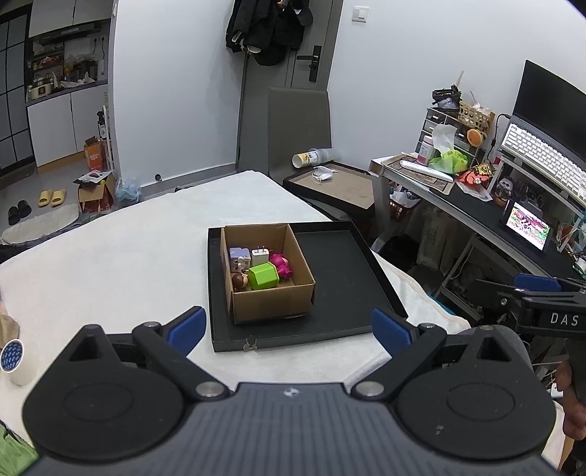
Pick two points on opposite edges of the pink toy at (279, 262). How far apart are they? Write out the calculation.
True span ~ 7.1 cm
Endpoints: (274, 252), (288, 279)
Span in the image = sqrt((288 - 274)**2 + (279 - 252)**2) = 30 px
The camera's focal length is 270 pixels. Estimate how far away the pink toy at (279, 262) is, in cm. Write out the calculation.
Depth = focal length * true span / span in the image = 270 * 7.1 / 30 = 63.9 cm
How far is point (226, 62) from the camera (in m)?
1.529
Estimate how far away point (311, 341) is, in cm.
51.3
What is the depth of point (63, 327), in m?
0.420
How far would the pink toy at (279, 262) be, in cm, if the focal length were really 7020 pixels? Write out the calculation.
Depth = focal length * true span / span in the image = 7020 * 7.1 / 30 = 1661.4 cm
